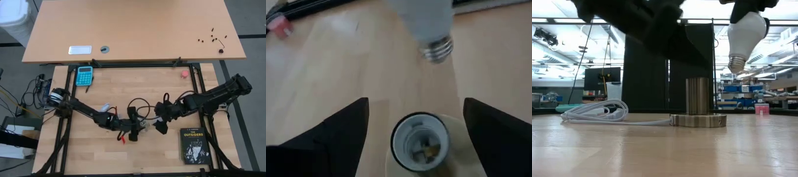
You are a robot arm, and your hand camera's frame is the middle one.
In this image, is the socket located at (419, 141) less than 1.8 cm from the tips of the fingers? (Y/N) N
